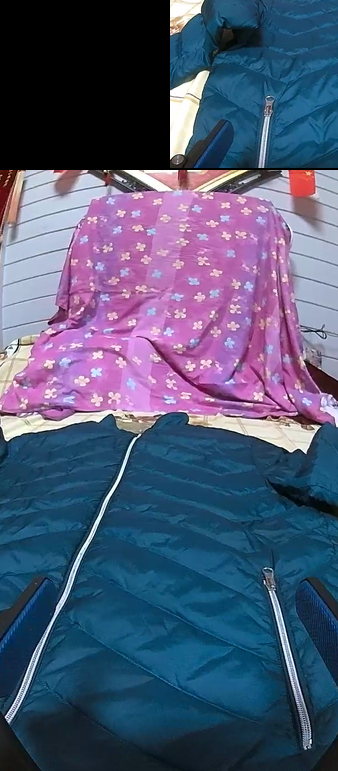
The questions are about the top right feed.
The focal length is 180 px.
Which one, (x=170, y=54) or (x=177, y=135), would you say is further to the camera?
(x=170, y=54)

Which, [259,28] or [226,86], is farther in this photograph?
[259,28]

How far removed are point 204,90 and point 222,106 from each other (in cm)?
4.0

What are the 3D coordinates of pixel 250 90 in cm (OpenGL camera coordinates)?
(-0.4, -0.8, -21.5)

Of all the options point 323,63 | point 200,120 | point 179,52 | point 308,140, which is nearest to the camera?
point 308,140

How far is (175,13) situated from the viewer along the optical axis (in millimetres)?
522

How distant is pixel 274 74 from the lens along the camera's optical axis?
227 millimetres

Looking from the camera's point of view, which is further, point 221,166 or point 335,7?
point 335,7

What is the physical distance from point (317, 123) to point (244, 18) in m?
0.166

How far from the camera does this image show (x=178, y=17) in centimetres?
49.9

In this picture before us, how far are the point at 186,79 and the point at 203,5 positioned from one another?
0.477 ft

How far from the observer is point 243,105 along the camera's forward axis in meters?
0.205

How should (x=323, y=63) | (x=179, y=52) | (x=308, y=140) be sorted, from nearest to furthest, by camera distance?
(x=308, y=140) → (x=323, y=63) → (x=179, y=52)

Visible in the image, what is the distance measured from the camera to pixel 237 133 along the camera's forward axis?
0.604ft

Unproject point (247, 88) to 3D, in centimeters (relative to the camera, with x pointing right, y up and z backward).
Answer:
(-0.8, -0.5, -21.8)

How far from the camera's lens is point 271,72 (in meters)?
0.230

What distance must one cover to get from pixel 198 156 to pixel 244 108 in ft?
0.399

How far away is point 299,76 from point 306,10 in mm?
198

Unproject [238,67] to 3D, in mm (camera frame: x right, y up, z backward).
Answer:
(-22, 21, -242)

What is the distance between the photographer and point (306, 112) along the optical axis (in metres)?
0.184

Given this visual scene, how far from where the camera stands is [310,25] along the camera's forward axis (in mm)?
303

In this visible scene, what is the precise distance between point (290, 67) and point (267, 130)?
0.308 feet

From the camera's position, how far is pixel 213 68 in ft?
0.833
